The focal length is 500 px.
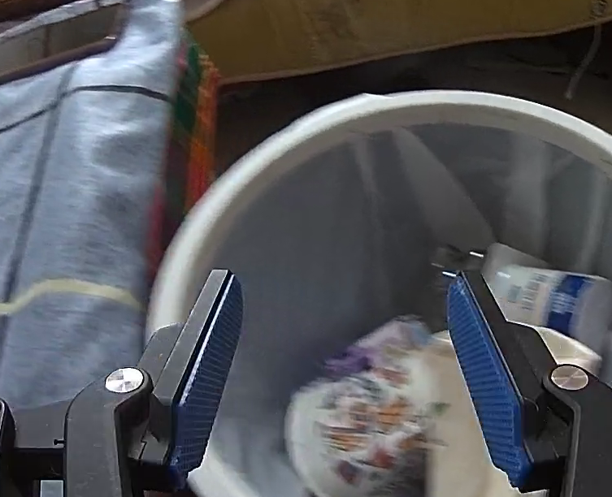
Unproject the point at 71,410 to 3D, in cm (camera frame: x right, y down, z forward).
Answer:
(-3.9, 2.8, 7.4)

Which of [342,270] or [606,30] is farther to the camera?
[606,30]

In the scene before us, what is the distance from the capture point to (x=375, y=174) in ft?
0.91

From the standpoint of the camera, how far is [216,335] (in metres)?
0.10

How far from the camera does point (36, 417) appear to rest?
0.08 m

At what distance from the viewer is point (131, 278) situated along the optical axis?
0.23m

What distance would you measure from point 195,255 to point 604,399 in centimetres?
18.0

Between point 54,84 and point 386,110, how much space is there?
0.808 feet

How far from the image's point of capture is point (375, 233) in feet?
0.97

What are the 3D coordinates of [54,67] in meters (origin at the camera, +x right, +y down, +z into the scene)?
(-0.212, -0.141, 0.361)

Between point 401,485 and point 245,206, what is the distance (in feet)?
0.50

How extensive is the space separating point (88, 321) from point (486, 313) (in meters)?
0.17

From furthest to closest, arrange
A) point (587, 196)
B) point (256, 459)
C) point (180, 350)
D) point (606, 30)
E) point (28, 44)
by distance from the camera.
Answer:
point (606, 30)
point (28, 44)
point (587, 196)
point (256, 459)
point (180, 350)

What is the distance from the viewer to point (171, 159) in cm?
31.8

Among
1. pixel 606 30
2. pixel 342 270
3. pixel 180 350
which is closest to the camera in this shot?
pixel 180 350

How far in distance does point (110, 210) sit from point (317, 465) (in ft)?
0.53

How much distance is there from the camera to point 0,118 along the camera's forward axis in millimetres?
324

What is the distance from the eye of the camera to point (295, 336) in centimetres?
27.3

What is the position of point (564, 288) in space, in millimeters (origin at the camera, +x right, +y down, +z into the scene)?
(129, 25, 231)

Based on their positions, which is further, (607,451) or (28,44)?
(28,44)

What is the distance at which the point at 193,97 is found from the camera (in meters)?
0.46

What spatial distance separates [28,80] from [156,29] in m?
0.12

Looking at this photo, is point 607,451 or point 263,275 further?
point 263,275
